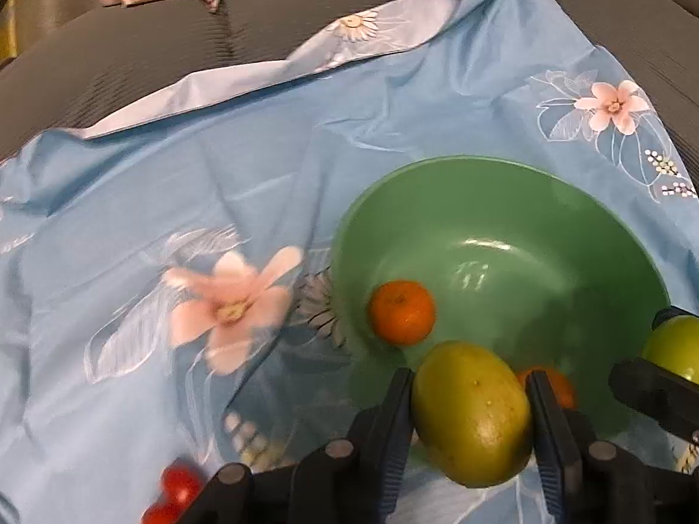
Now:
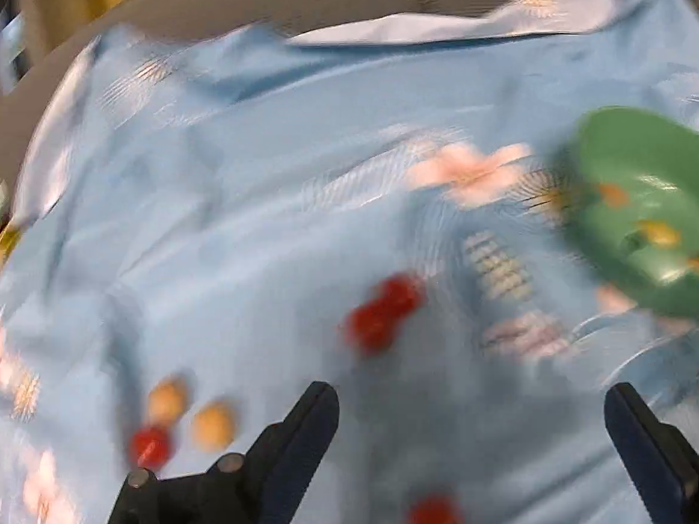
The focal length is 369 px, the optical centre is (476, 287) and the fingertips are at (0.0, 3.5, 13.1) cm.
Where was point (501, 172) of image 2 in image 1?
[267, 300]
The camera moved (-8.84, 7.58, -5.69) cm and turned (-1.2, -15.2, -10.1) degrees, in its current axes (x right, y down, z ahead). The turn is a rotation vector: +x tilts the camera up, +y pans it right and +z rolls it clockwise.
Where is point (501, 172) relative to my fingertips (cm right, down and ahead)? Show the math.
Same point in image 1: (267, 300)
Lens distortion: too large to triangulate
Depth ~ 28.3 cm
Right of the camera ~ 2.1 cm
Down from the camera ~ -9.1 cm
Offset = (right, down, depth) - fingertips = (2.1, -9.1, 28.3) - (0.0, 3.5, 13.1) = (2.1, -12.6, 15.2) cm
Between the fingers? no
